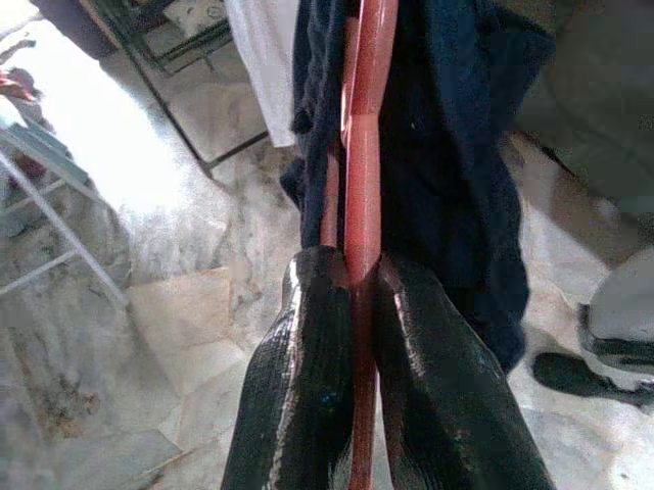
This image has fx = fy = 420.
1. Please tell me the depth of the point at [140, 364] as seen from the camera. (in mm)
978
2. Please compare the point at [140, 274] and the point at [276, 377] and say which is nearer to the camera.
point at [276, 377]
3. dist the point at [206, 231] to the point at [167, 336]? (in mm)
308
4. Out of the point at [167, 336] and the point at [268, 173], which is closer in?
point at [167, 336]
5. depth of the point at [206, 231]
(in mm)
1162
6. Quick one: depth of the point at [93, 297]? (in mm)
1130
